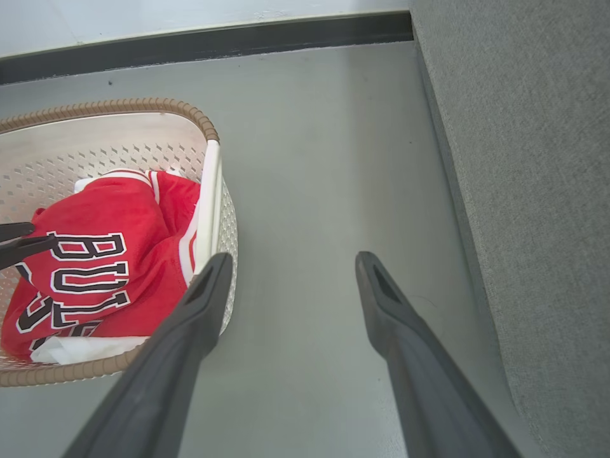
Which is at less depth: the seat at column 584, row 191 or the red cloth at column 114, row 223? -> The seat
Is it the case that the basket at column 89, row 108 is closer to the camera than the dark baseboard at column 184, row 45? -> Yes
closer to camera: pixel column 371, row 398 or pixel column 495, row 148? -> Pixel column 495, row 148
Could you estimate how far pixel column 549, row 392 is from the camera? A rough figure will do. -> 6 inches
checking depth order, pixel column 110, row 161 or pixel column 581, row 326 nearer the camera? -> Pixel column 581, row 326
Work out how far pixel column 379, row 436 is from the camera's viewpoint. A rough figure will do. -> 11 inches
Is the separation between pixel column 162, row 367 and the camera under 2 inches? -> No
